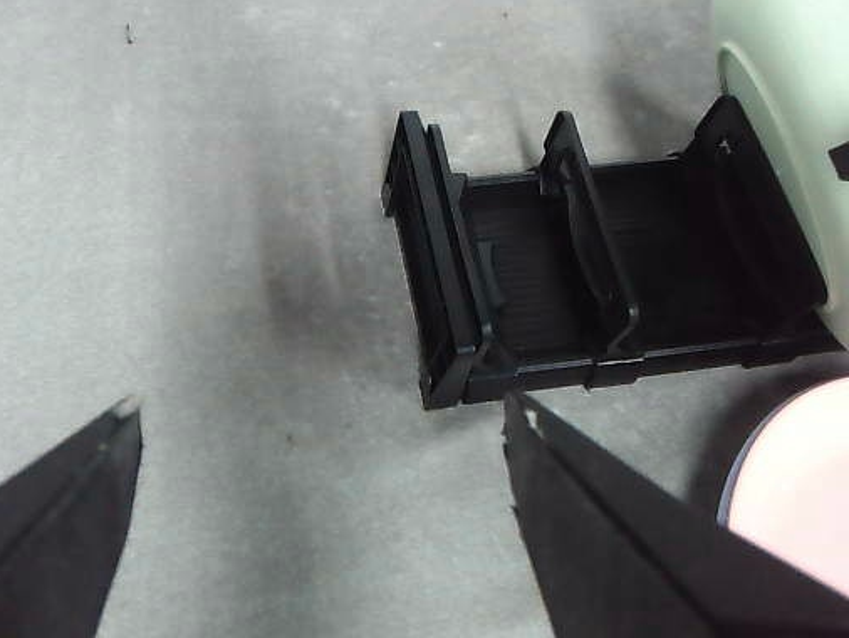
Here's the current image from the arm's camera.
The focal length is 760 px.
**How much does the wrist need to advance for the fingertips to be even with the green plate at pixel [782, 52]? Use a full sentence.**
The gripper's remaining advance to be level with the green plate at pixel [782, 52] is 174 millimetres.

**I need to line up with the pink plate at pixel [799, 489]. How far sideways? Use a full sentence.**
Compared with the fingertips, the pink plate at pixel [799, 489] sits off to the side by 215 millimetres to the right.

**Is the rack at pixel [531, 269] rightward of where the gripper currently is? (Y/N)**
Y.

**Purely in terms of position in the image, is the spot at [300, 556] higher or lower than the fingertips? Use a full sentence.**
In the image, the spot at [300, 556] appears lower than the fingertips.

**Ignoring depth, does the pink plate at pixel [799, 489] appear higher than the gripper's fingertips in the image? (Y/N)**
N.

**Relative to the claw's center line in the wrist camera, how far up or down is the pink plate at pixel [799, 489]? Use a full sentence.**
In the eye-in-hand camera, the up/down gap between the gripper's aim and the pink plate at pixel [799, 489] is 159 millimetres down.

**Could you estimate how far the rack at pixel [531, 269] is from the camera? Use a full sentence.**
From the viewpoint of this photo, the rack at pixel [531, 269] is 398 millimetres away.

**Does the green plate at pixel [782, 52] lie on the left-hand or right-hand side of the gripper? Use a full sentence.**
To center on the green plate at pixel [782, 52], the arm must translate right.

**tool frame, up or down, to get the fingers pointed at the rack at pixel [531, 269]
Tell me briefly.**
It's down.

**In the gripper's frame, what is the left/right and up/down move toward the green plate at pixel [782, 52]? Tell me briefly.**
You'd move 162 millimetres to the right and 37 millimetres up.

